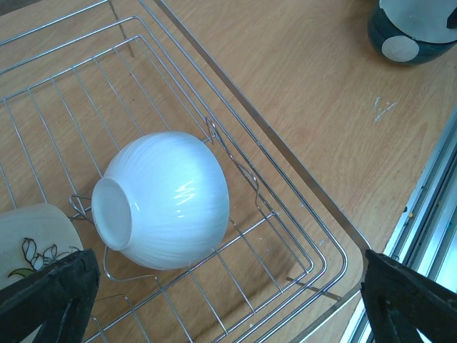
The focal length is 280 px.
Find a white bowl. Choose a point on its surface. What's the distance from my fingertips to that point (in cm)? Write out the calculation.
Where the fingertips would meet: at (228, 268), depth: about 9.5 cm
White bowl: at (161, 205), depth: about 19.0 cm
Forward = object depth - fingertip depth = 19.0 - 9.5 = 9.5 cm
Right of the fingertips: about -4.5 cm
Down from the fingertips: about -0.9 cm
Total distance = sqrt(forward^2 + right^2 + down^2) = sqrt(9.5^2 + (-4.5)^2 + (-0.9)^2) = 10.6 cm
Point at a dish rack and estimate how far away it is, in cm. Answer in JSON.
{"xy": [133, 76], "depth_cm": 38.2}
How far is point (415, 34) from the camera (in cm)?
35.8
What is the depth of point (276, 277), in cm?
28.4
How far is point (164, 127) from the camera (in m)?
0.352
